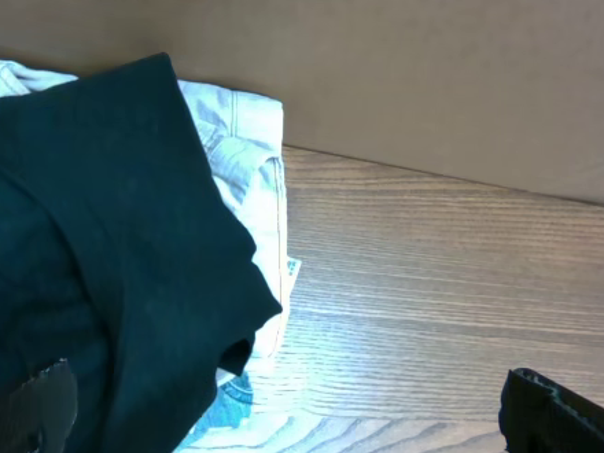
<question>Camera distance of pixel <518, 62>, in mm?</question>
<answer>301 mm</answer>
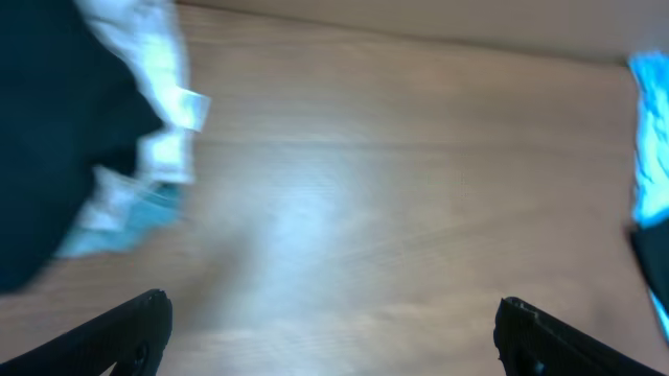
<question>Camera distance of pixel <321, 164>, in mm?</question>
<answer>427 mm</answer>
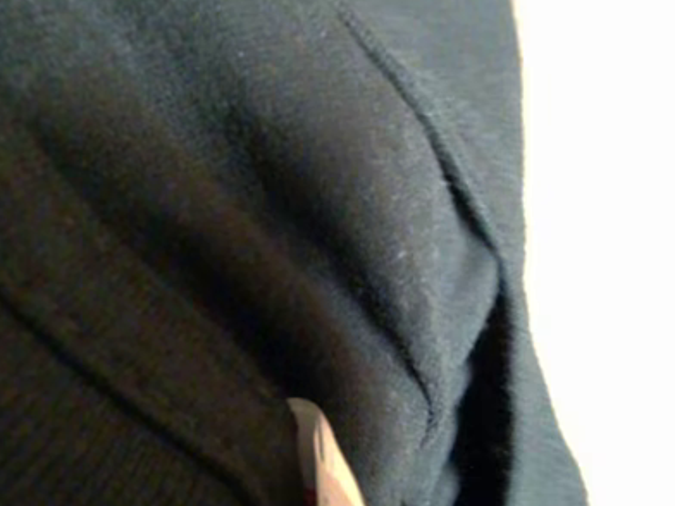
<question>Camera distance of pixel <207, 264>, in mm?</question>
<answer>108 mm</answer>
